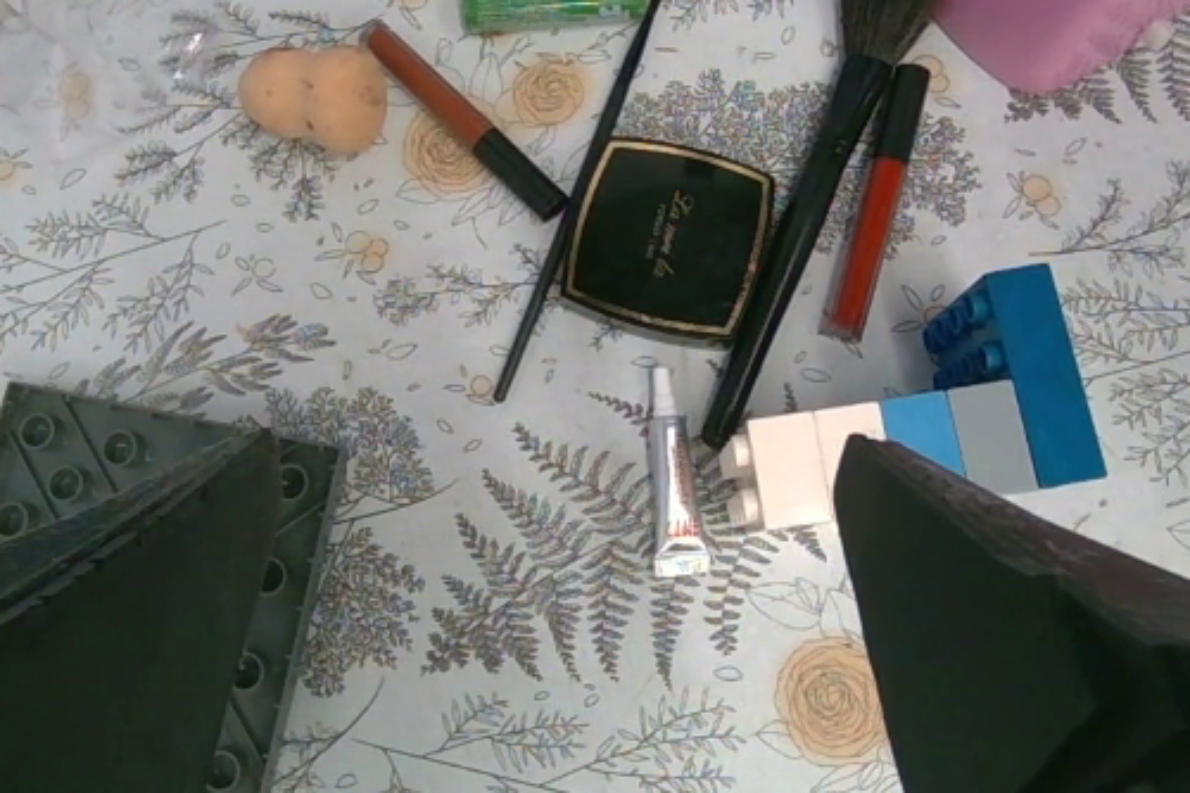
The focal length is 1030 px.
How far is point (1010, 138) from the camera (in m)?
0.371
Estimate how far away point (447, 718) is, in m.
0.343
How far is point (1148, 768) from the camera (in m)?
0.071
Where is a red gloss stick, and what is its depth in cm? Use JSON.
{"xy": [875, 207], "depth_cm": 35.8}
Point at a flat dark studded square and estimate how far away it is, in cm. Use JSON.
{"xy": [81, 461], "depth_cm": 36.1}
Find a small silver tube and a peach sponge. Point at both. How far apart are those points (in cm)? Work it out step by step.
Small silver tube: at (671, 502), depth ≈ 34.6 cm
Peach sponge: at (317, 98), depth ≈ 35.4 cm
Difference across the image ≈ 18.5 cm
Depth difference = 35.4 − 34.6 = 0.8 cm
Straight-line distance = √(difference across the image² + depth difference²) = √(18.5² + 0.8²) = 18.5 cm
